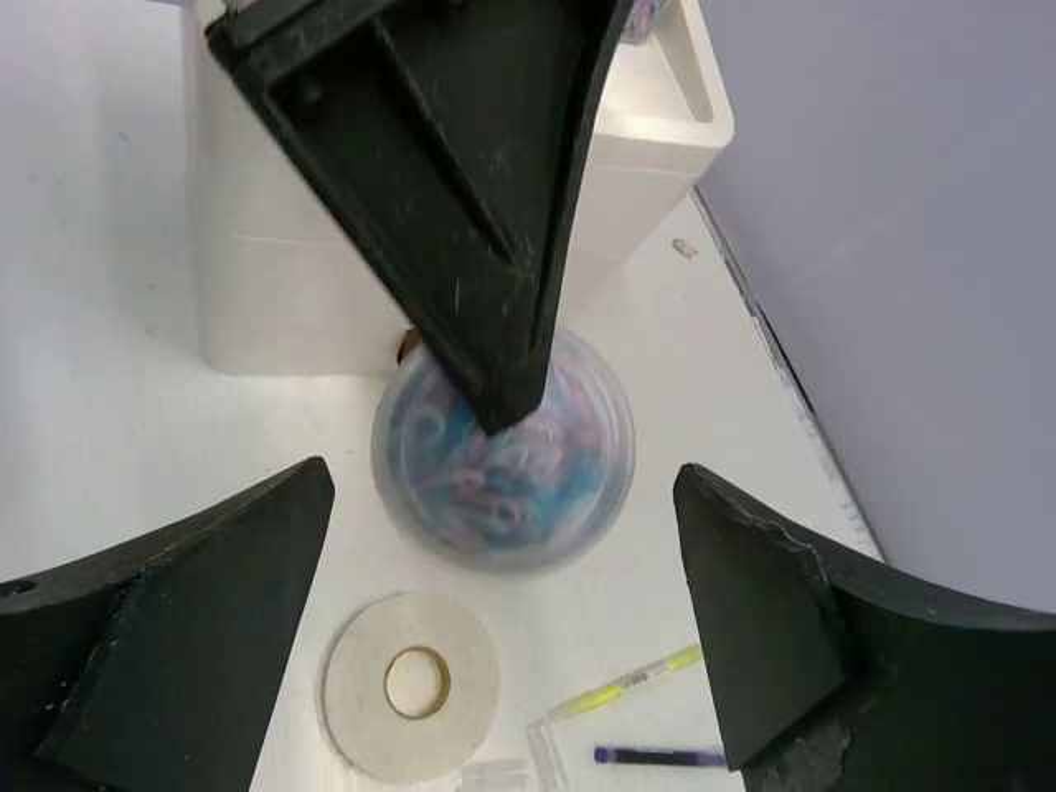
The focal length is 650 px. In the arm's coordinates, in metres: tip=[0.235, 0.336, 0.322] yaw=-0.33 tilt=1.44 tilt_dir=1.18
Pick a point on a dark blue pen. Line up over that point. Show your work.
Dark blue pen: at (606, 754)
Where the gripper would land: (501, 477)
Error right in the picture ≈ 0.199 m
Error up in the picture ≈ -0.043 m
Picture right, in the arm's axes = (cos(yaw), sin(yaw)) = (cos(-0.33), sin(-0.33)) = (0.946, -0.324)
Picture up, in the arm's axes = (-sin(yaw), cos(yaw)) = (0.324, 0.946)
Move = error right · picture right + error up · picture up = 0.199 · (0.946, -0.324) + (-0.043) · (0.324, 0.946) = (0.174, -0.105) m
Goal = tip + move = (0.235, 0.336) + (0.174, -0.105) = (0.409, 0.231) m
Distance to move = √(0.174² + (-0.105)²) = 0.203 m
Already lined up (within 0.02 m)? 0.203 ≥ 0.02, so no
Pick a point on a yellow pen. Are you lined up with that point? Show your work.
Yellow pen: at (599, 697)
Where the gripper would land: (501, 477)
Error right in the picture ≈ 0.195 m
Error up in the picture ≈ -0.007 m
Picture right, in the arm's axes = (cos(yaw), sin(yaw)) = (cos(-0.33), sin(-0.33)) = (0.946, -0.324)
Picture up, in the arm's axes = (-sin(yaw), cos(yaw)) = (0.324, 0.946)
Move = error right · picture right + error up · picture up = 0.195 · (0.946, -0.324) + (-0.007) · (0.324, 0.946) = (0.182, -0.070) m
Goal = tip + move = (0.235, 0.336) + (0.182, -0.070) = (0.417, 0.266) m
Distance to move = √(0.182² + (-0.070)²) = 0.195 m
Lined up (within 0.02 m)? 0.195 ≥ 0.02, so no
